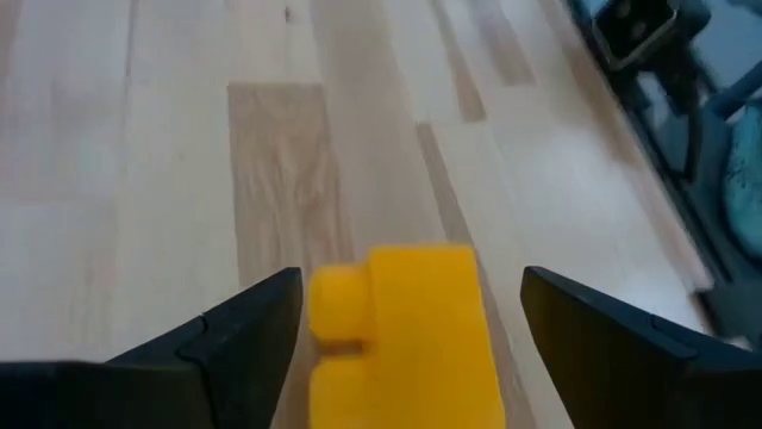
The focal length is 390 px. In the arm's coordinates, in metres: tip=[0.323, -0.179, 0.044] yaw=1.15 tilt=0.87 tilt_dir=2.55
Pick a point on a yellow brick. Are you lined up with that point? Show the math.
Yellow brick: at (405, 334)
Spot straight below the gripper: (408, 298)
Error right in the picture ~ -0.001 m
Error up in the picture ~ -0.010 m
Picture right, in the arm's axes = (cos(yaw), sin(yaw)) = (cos(1.15), sin(1.15)) = (0.408, 0.913)
Picture up, in the arm's axes = (-sin(yaw), cos(yaw)) = (-0.913, 0.408)
Move = error right * picture right + error up * picture up = -0.001 * (0.408, 0.913) + (-0.010) * (-0.913, 0.408) = (0.009, -0.005) m
Goal = tip + move = (0.323, -0.179) + (0.009, -0.005) = (0.332, -0.184) m
Length of the move = sqrt(0.009**2 + (-0.005)**2) = 0.010 m
Lined up (within 0.02 m)? 0.010 < 0.02, so yes
